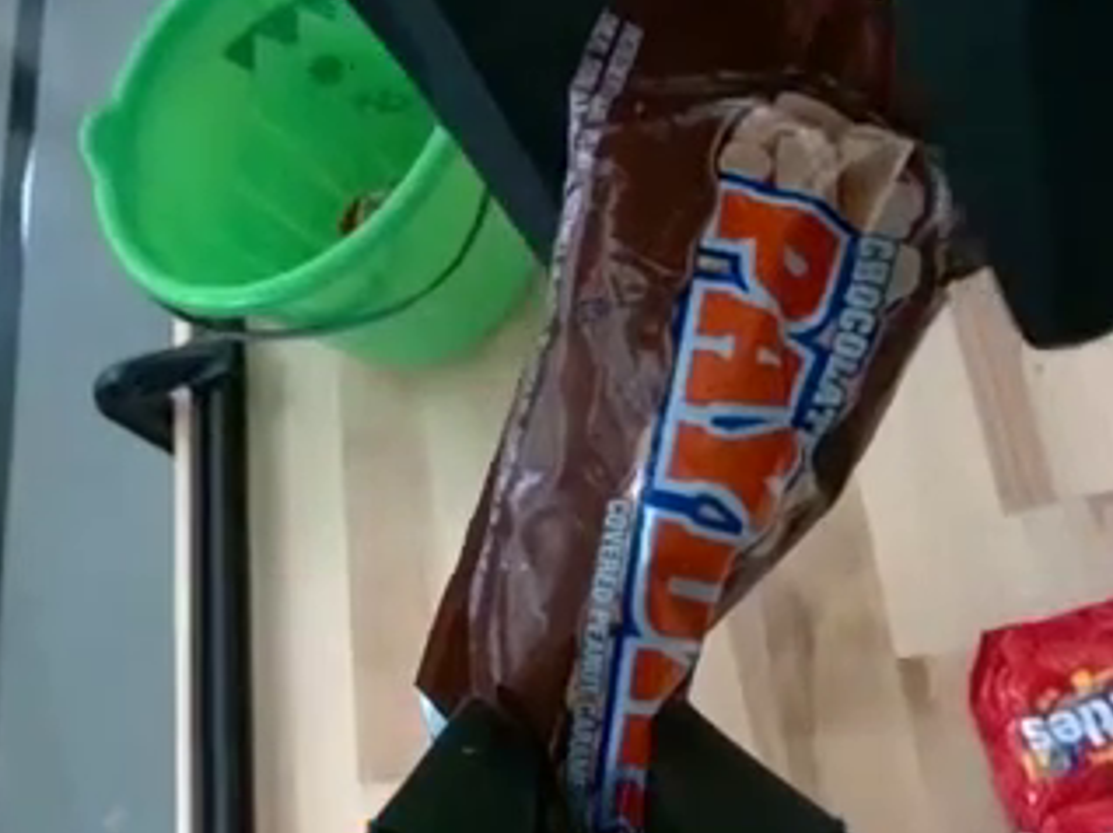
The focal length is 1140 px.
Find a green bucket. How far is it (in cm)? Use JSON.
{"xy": [295, 204], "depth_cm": 52.5}
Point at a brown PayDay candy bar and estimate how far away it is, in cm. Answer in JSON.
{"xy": [761, 222], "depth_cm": 8.7}
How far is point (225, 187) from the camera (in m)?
0.49
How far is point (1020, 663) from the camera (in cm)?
37.5
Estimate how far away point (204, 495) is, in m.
0.54
